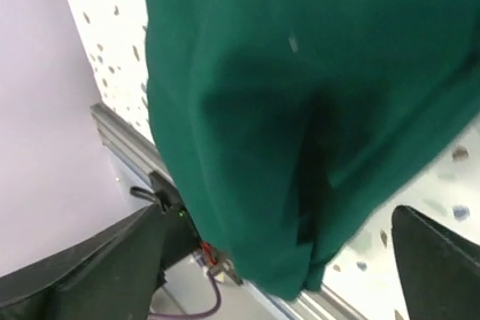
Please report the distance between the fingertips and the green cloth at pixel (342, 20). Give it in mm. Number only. 64
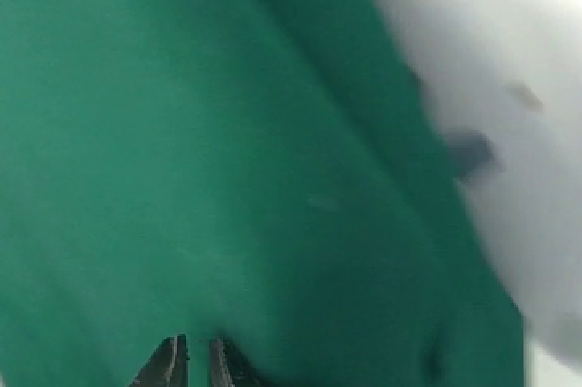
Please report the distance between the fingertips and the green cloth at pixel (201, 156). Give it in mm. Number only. 46
